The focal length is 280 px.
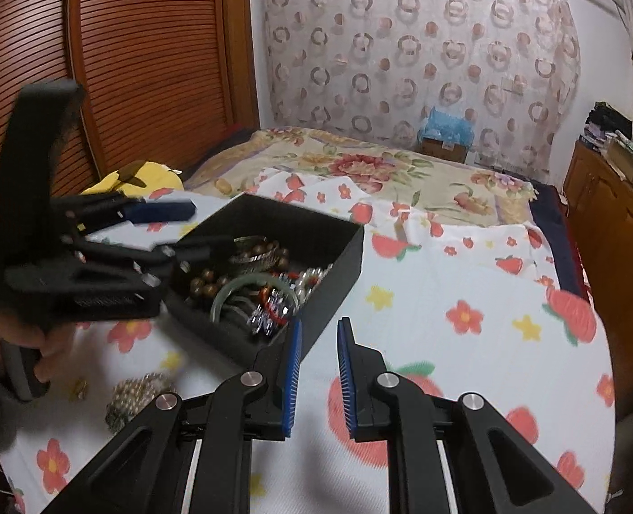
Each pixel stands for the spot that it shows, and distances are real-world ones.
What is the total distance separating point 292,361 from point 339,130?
2.183 m

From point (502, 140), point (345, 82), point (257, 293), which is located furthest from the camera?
point (345, 82)

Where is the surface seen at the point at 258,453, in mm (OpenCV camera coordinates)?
(-37, 124, 140)

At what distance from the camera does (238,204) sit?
261mm

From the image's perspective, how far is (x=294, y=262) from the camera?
266 mm

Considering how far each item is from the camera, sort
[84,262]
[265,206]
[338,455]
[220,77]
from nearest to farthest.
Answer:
[84,262], [338,455], [265,206], [220,77]

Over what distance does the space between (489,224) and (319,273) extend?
80.6cm

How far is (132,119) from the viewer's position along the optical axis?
733 millimetres

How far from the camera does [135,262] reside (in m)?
0.111

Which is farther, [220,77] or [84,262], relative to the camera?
[220,77]

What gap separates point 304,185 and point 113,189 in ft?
2.045

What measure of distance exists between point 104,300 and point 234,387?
7.2 cm

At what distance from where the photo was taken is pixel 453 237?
2.247ft

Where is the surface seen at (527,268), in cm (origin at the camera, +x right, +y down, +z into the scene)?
(55.5, 2.9, 57.7)

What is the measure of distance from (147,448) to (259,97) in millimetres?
2472

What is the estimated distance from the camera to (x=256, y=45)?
1730 mm

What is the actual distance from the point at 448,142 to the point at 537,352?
173.2 centimetres

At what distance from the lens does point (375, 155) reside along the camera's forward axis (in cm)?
118.2

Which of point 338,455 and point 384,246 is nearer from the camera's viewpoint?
point 338,455

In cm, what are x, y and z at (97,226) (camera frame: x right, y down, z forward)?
(-15.2, -2.1, 14.8)

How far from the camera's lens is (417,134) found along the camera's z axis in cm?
178.1

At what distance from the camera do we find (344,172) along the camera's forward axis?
1.077 metres

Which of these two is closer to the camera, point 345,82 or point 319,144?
point 319,144
